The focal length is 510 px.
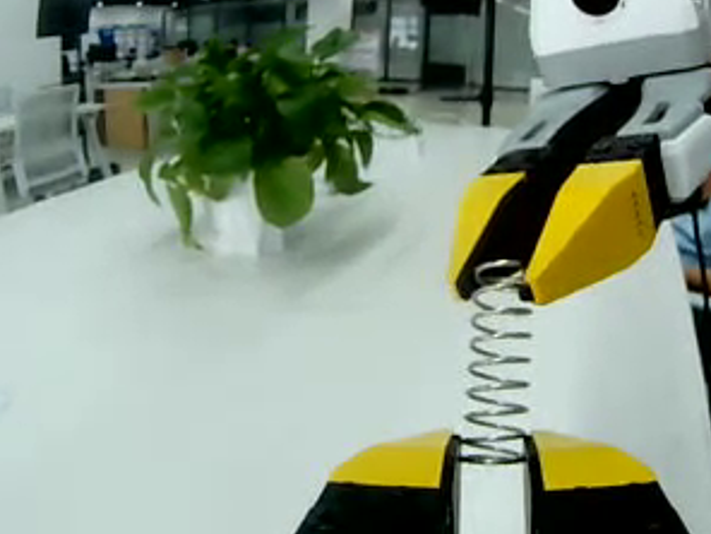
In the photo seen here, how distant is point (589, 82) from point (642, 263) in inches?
21.52

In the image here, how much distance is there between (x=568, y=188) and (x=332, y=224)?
0.692 metres

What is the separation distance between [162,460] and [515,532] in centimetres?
25.9

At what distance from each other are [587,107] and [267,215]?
47.5 centimetres

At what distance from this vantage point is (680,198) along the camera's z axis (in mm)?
140

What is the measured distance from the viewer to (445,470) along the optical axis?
9.3 centimetres

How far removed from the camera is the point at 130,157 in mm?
4018

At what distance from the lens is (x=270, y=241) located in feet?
2.278

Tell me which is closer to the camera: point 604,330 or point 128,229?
point 604,330

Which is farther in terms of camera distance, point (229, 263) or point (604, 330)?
point (229, 263)

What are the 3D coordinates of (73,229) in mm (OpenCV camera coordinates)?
(-514, -51, 812)

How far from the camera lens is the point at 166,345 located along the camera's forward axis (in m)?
0.500

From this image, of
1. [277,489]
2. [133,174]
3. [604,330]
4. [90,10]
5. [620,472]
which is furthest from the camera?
[90,10]

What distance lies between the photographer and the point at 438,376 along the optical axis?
0.449m

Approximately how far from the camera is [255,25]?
5677mm

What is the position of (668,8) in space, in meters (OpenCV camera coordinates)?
(0.122, -0.104, 0.156)

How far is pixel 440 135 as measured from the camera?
1574 mm
